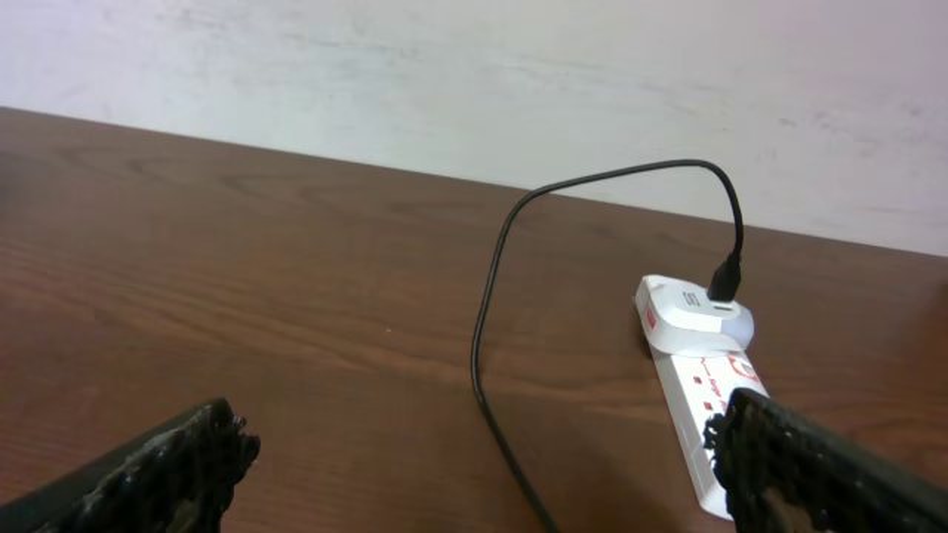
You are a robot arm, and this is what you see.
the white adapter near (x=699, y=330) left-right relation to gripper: Right
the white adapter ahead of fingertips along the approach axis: 0.209 meters
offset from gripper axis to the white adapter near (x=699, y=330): Right 0.157 meters, down 0.107 meters
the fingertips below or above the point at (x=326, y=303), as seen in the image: Below
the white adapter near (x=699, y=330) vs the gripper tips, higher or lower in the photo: Higher
